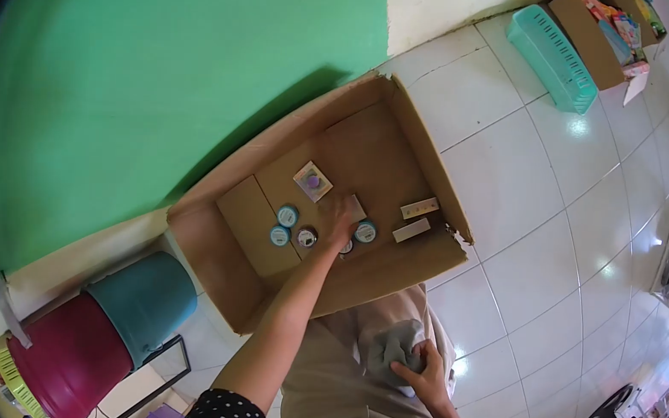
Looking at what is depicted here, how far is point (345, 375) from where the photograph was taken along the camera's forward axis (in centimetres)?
42.3

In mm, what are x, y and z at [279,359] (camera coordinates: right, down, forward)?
(-58, 152, 232)

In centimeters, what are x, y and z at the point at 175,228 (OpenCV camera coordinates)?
(-37.5, 4.3, 53.7)

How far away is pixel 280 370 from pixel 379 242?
43.4 centimetres

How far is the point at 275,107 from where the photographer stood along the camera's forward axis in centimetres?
49.2

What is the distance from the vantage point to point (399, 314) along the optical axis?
494 millimetres

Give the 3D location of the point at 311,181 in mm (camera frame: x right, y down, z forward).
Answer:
(-53, -65, 615)

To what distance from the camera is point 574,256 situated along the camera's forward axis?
1.746 ft

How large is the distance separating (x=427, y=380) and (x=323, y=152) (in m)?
0.527

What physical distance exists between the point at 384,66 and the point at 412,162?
0.238 metres

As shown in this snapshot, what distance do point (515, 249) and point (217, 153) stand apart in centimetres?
76.2

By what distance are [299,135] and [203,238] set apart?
325 millimetres

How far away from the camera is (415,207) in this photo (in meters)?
0.538

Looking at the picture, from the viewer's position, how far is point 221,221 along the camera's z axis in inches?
26.39

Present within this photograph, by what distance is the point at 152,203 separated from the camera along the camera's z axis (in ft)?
1.616

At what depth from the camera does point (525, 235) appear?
0.557m

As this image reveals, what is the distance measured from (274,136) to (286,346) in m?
0.360

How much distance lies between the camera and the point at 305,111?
0.427m
